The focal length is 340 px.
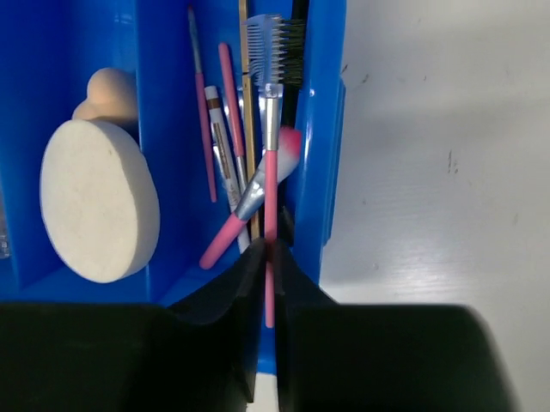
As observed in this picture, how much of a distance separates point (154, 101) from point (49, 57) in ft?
0.29

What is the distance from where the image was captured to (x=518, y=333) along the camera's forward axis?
22.7 centimetres

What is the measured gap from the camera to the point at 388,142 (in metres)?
0.21

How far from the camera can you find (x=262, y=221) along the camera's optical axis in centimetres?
21.9

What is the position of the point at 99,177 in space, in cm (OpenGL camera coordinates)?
(-9.0, 1.3, -16.5)

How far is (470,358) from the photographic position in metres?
0.03

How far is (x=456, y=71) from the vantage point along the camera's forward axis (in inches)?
7.51

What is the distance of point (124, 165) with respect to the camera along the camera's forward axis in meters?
0.16

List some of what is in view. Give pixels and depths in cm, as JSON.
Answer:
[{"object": "cream round puff", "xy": [99, 206], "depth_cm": 16.9}, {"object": "thin pink stick", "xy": [271, 172], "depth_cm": 13.9}, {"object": "peach sponge", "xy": [107, 90], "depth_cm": 17.9}]

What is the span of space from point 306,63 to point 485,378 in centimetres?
12.3

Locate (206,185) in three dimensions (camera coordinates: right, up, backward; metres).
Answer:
(-0.050, 0.012, -0.222)

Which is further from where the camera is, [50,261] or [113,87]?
[50,261]

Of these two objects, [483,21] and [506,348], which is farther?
[506,348]

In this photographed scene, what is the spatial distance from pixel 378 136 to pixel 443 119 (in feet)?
0.13

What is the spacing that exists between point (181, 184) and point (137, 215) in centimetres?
5.2

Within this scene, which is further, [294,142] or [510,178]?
[510,178]

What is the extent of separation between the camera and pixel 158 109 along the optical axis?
6.79 inches

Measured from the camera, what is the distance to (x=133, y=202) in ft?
0.51
